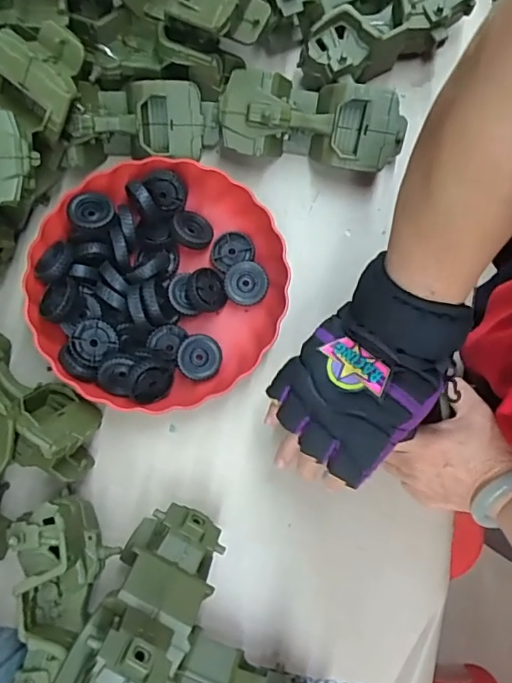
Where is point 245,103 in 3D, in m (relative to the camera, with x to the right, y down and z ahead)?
(-0.011, -0.233, 0.507)

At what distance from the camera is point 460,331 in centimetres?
37.0

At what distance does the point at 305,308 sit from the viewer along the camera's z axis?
0.529m

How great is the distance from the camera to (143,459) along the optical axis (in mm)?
503

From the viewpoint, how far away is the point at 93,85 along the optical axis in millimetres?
525

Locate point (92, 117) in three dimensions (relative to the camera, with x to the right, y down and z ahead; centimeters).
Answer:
(-15.9, -21.7, 50.2)

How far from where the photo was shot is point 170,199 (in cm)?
51.8

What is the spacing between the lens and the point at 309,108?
1.779 ft

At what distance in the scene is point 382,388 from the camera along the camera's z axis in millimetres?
379

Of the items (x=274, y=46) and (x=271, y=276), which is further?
(x=274, y=46)

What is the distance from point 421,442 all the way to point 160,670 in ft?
0.820

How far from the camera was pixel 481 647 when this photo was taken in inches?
44.75

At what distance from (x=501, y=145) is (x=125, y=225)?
0.362 m

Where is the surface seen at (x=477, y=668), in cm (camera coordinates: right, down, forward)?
(47.4, 70.0, 110.9)

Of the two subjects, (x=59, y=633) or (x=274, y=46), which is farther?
(x=274, y=46)

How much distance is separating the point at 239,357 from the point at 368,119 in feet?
0.862

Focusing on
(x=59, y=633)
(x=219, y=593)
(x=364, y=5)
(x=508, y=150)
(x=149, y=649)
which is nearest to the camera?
(x=508, y=150)

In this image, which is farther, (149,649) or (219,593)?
(219,593)

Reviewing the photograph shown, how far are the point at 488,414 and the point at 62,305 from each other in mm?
375

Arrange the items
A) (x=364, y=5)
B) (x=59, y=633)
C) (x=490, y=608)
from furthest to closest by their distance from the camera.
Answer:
(x=490, y=608)
(x=364, y=5)
(x=59, y=633)

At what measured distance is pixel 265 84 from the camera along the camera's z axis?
0.500 m

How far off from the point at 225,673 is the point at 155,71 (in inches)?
22.23

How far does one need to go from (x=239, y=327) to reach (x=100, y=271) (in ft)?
0.472
